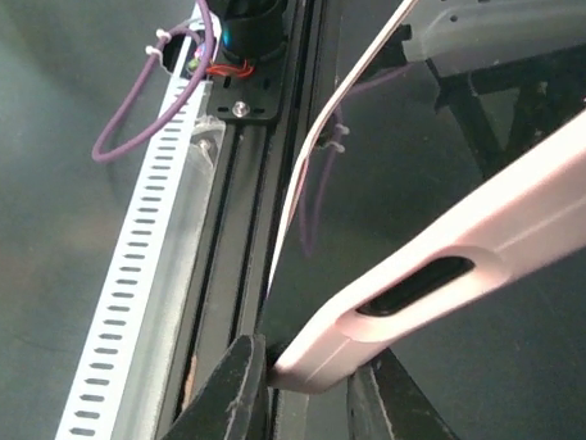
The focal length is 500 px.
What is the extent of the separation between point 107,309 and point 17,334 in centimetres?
7.1

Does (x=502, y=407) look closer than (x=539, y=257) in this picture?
No

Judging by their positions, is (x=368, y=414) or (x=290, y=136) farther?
(x=290, y=136)

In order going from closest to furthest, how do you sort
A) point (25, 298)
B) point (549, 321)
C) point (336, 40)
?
point (549, 321) → point (25, 298) → point (336, 40)

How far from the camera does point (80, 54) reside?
0.54 m

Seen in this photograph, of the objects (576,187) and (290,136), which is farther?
(290,136)

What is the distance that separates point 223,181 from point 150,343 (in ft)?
0.49

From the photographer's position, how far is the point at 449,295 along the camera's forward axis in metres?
0.07

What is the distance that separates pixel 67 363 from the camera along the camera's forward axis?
379mm

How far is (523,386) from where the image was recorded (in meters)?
0.35

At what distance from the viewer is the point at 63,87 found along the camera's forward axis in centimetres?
52.0

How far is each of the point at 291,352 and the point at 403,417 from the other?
0.02m

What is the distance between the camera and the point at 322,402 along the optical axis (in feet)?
0.22

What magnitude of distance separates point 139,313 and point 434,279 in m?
0.36

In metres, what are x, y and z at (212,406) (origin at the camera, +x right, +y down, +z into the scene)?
(-0.011, 0.024, 0.067)

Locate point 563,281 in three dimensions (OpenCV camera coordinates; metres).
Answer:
(0.204, 0.046, 0.379)

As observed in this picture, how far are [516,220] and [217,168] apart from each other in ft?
1.35

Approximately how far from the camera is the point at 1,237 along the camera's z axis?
0.44 meters

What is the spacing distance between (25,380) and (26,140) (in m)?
0.24

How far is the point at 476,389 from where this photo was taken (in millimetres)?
348

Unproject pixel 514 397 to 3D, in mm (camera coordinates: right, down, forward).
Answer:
(149, 119, 344)

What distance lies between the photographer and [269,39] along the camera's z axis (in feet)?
1.55

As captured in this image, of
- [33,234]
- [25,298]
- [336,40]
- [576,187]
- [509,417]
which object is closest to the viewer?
[576,187]
